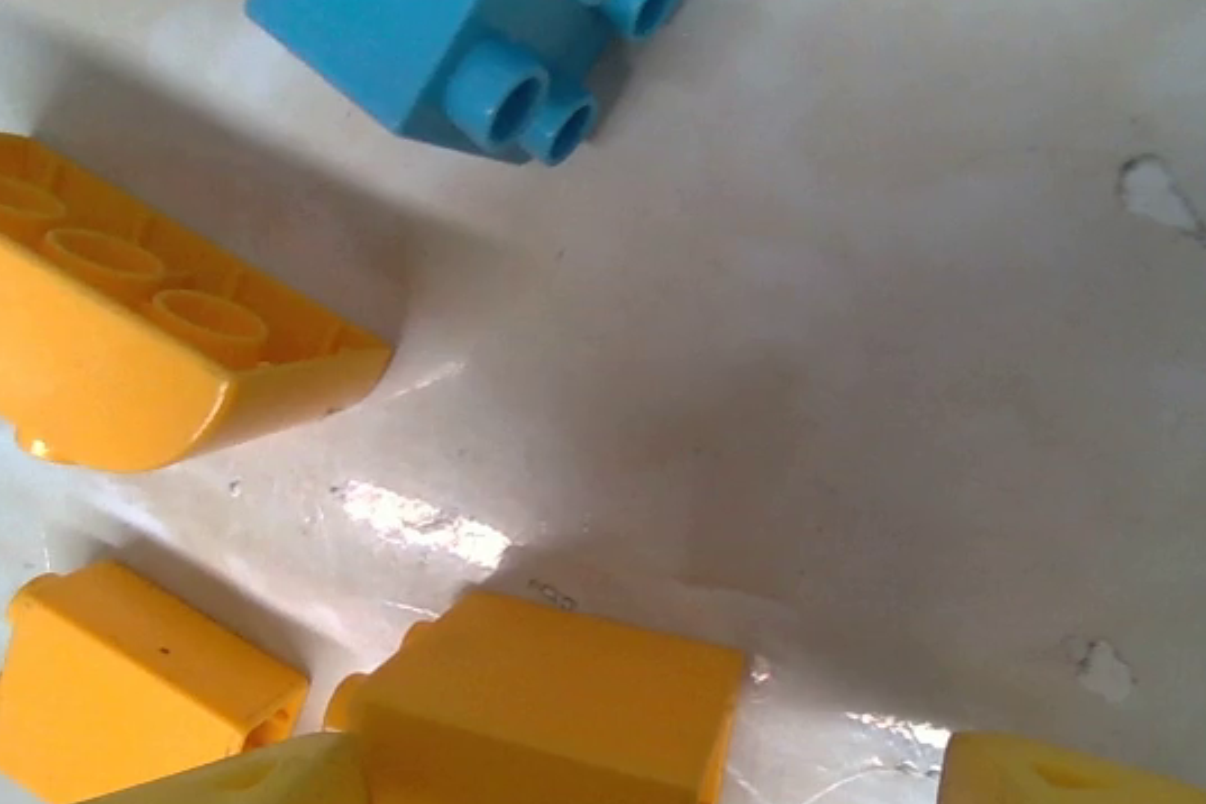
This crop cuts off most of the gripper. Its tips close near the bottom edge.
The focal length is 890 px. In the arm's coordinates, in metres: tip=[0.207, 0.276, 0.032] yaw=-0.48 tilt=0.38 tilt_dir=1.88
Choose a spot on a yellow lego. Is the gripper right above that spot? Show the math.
Yellow lego: at (544, 793)
Where the gripper would land: (653, 776)
Error right in the picture: about -0.009 m
Error up in the picture: about 0.001 m
Picture right, in the arm's axes = (cos(yaw), sin(yaw)) = (cos(-0.48), sin(-0.48)) = (0.887, -0.462)
Picture up, in the arm's axes = (-sin(yaw), cos(yaw)) = (0.462, 0.887)
Move = error right * picture right + error up * picture up = -0.009 * (0.887, -0.462) + 0.001 * (0.462, 0.887) = (-0.008, 0.005) m
New position = tip + move = (0.207, 0.276) + (-0.008, 0.005) = (0.199, 0.281) m
Length of the move = sqrt((-0.008)^2 + 0.005^2) = 0.009 m
Lined up (within 0.02 m)? 0.009 < 0.02, so yes
